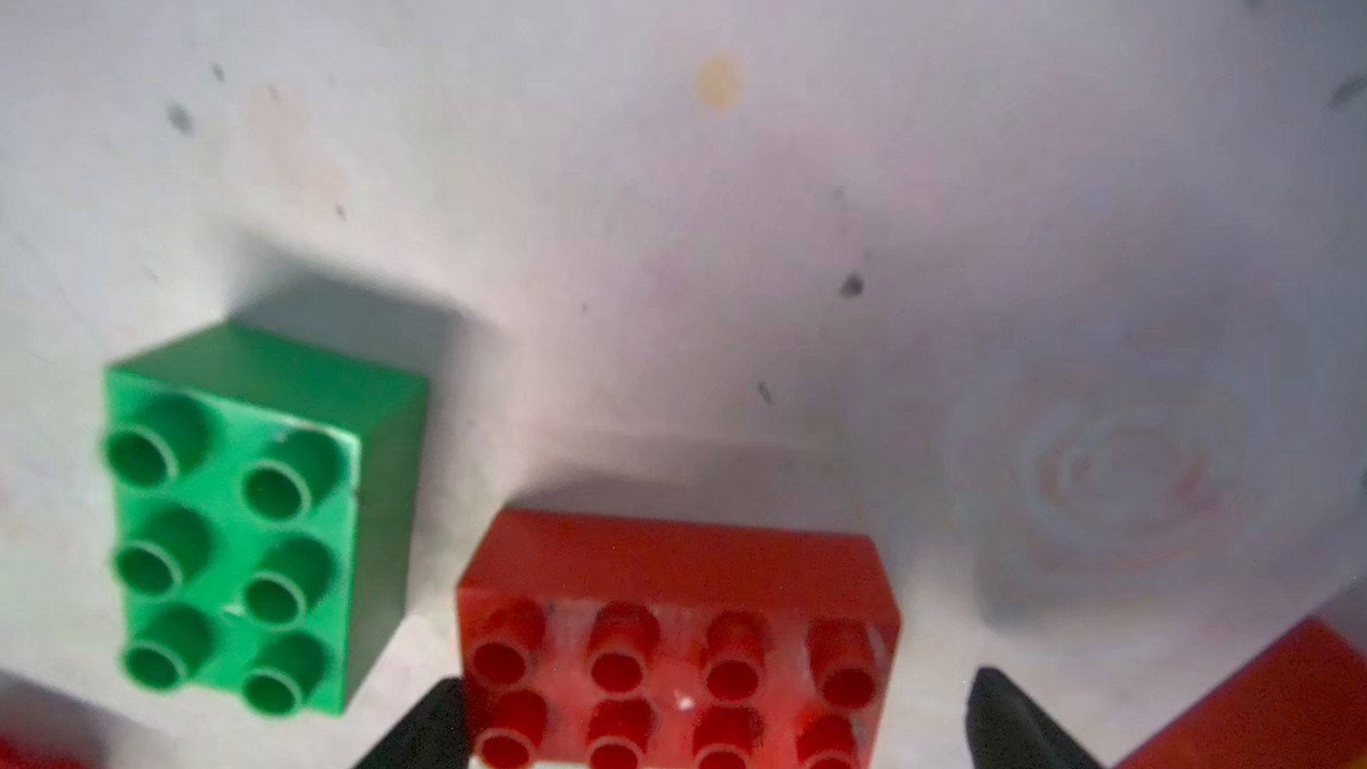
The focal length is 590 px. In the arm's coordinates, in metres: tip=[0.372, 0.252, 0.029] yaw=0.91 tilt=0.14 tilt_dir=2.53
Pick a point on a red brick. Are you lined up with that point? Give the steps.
Red brick: at (677, 665)
Spot straight below the gripper: (706, 698)
Offset right in the picture ≈ -0.004 m
Offset up in the picture ≈ 0.011 m
Picture right, in the arm's axes = (cos(yaw), sin(yaw)) = (cos(0.91), sin(0.91)) = (0.614, 0.790)
Picture up, in the arm's axes = (-sin(yaw), cos(yaw)) = (-0.790, 0.614)
Move = offset right × picture right + offset up × picture up = -0.004 × (0.614, 0.790) + 0.011 × (-0.790, 0.614) = (-0.011, 0.004) m
Goal = tip + move = (0.372, 0.252) + (-0.011, 0.004) = (0.361, 0.256) m
Length of the move = √((-0.011)² + 0.004²) = 0.012 m
Lined up (within 0.02 m)? 0.012 < 0.02, so yes
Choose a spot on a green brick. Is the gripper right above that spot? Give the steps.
Green brick: at (257, 537)
Spot straight below the gripper: (706, 698)
Offset right in the picture ≈ -0.064 m
Offset up in the picture ≈ 0.030 m
Picture right, in the arm's axes = (cos(yaw), sin(yaw)) = (cos(0.91), sin(0.91)) = (0.614, 0.790)
Picture up, in the arm's axes = (-sin(yaw), cos(yaw)) = (-0.790, 0.614)
Move = offset right × picture right + offset up × picture up = -0.064 × (0.614, 0.790) + 0.030 × (-0.790, 0.614) = (-0.063, -0.032) m
Goal = tip + move = (0.372, 0.252) + (-0.063, -0.032) = (0.309, 0.220) m
Length of the move = √((-0.063)² + (-0.032)²) = 0.071 m
Lined up (within 0.02 m)? 0.071 ≥ 0.02, so no
